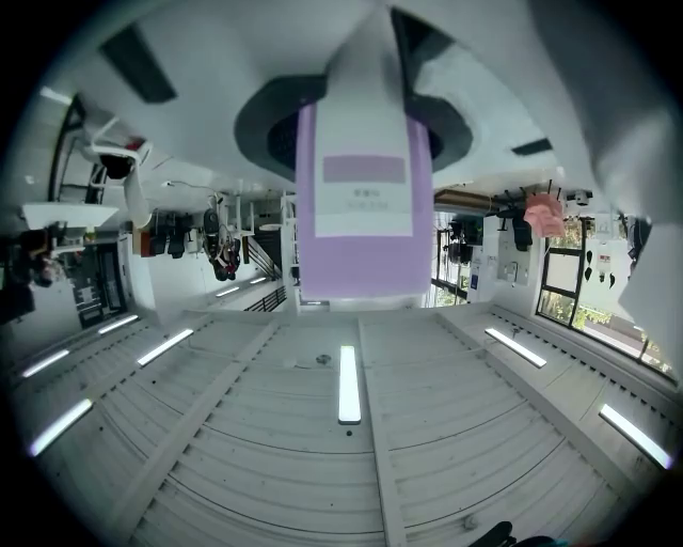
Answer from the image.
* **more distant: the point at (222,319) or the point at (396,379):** point at (222,319)
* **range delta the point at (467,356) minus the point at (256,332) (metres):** -0.96
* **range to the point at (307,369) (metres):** 2.16
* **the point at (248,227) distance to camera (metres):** 3.28
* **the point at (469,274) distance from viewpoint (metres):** 4.45
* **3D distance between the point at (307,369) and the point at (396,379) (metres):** 1.28
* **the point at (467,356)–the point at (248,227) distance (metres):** 5.11
